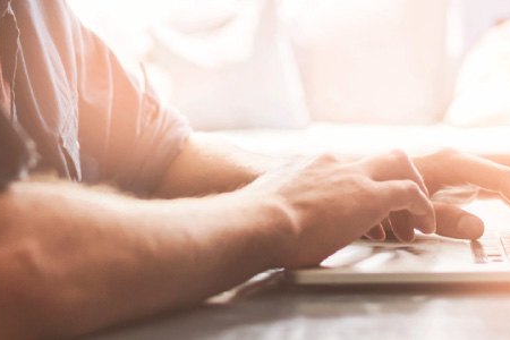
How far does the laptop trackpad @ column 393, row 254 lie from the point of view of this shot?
0.579 m
